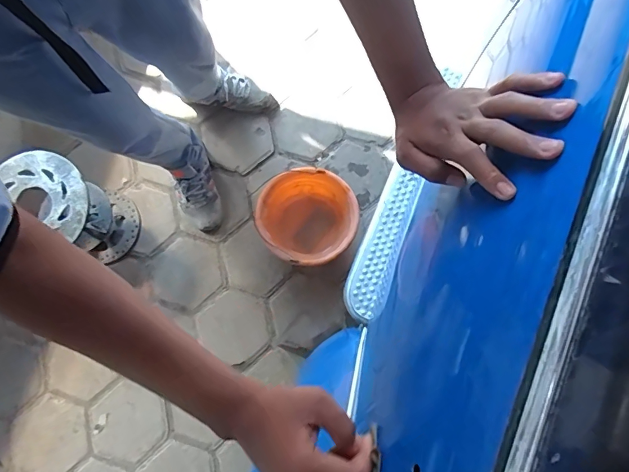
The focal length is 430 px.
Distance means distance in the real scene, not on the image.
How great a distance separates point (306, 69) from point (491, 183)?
1.188 metres

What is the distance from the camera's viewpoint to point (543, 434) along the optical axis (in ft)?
0.684

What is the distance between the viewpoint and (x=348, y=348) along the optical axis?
774 millimetres

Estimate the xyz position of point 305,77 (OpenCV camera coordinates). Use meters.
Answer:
(-0.029, -0.514, 1.383)

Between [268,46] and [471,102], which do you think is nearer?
[471,102]

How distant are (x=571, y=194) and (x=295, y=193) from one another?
902mm

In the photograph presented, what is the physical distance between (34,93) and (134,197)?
0.639 m

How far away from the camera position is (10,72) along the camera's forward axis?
0.556 m

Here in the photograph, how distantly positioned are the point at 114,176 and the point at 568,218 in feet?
3.977

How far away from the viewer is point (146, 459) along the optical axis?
41.78 inches

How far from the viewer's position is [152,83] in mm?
1265

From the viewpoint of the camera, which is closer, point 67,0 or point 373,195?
point 67,0

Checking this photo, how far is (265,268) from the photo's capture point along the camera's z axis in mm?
1164

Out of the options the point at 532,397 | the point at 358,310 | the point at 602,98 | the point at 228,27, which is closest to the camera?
the point at 532,397

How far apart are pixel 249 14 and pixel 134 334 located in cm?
126.4

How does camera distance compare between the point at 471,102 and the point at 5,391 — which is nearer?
the point at 471,102

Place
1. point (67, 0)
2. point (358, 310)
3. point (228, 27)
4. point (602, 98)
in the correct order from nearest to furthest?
point (602, 98)
point (67, 0)
point (358, 310)
point (228, 27)

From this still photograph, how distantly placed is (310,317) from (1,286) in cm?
84.8

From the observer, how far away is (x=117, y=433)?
3.522 ft

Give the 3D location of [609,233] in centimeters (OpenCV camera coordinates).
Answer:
(15.2, -0.1, 22.0)

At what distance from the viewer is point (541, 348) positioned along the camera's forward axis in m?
0.227

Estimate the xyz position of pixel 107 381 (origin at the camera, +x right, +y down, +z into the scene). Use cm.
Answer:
(-53.5, 37.4, 110.1)

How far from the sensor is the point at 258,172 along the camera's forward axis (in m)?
1.215
